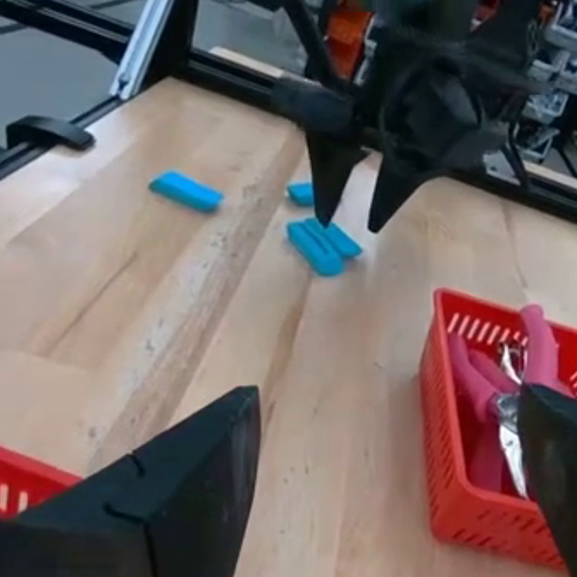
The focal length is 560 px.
[request] How much should the claw move across and up or down to aim at the red basket @ [488, 521] in cm? No need to be exact. Don't use digits.
[reply] right: six centimetres; down: twelve centimetres
[request] how far away is the red basket @ [488, 521] from the camera in this shot
Use cm. No need to be exact. Don't use digits.
[reply] twenty-four centimetres
[request] What side-to-side motion aligns the claw with the blue block @ [185, 190] in cm? No need to be exact. Don't use digits.
[reply] left: thirteen centimetres
